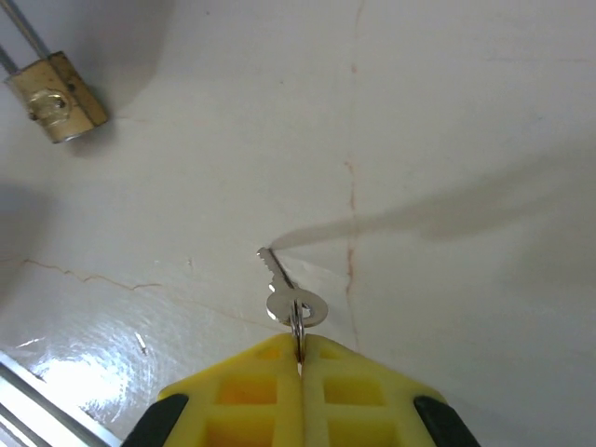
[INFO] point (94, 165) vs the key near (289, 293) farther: point (94, 165)
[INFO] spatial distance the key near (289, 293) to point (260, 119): 5.2 cm
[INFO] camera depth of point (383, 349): 10.2 cm
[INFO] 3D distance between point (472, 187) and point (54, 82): 13.3 cm
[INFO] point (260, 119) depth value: 10.8 cm
